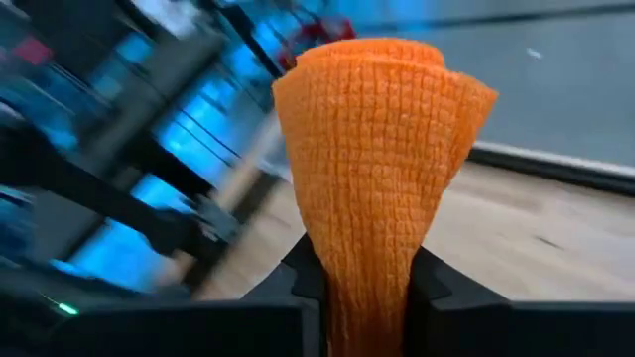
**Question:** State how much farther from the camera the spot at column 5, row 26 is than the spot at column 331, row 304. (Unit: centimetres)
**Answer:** 200.4 cm

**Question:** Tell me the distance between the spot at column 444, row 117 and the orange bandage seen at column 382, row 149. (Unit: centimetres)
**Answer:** 1.7 cm

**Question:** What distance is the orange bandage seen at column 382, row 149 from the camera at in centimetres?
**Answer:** 7.4 cm

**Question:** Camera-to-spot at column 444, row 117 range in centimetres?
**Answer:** 7.6 cm

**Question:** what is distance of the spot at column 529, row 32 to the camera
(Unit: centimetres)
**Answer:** 172.3 cm

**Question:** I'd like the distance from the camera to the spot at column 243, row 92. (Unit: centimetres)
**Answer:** 299.5 cm

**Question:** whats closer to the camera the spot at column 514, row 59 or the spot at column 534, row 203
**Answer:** the spot at column 534, row 203

